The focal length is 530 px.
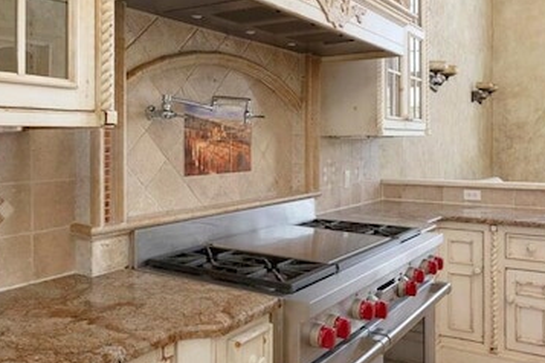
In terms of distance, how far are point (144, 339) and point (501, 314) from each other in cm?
244

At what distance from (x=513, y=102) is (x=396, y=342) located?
492 cm

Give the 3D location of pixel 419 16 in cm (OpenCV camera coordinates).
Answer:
(95, -107, 330)

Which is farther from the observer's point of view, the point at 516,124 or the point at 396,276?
the point at 516,124

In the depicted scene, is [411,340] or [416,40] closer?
[411,340]

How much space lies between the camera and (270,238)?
2243 mm

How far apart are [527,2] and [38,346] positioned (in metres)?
6.35

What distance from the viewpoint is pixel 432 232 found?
2821 mm

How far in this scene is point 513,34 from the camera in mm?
5991

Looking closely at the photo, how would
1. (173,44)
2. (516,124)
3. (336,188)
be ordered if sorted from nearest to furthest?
1. (173,44)
2. (336,188)
3. (516,124)

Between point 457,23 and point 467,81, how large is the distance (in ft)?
2.18

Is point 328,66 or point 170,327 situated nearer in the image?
point 170,327

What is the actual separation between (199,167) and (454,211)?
1.79 meters

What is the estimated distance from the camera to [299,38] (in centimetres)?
232

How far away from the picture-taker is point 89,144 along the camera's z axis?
1691mm

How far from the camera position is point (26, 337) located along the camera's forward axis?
121 centimetres

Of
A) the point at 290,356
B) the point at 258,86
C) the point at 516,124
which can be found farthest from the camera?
the point at 516,124

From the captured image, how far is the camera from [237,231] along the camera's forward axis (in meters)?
2.26

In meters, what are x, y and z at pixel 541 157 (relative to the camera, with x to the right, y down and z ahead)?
(3.11, -0.28, 5.94)

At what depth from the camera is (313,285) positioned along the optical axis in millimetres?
1625

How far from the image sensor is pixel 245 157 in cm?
244

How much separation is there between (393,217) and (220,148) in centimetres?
116

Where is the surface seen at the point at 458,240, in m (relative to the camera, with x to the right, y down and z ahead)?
(1.10, 0.34, 3.07)
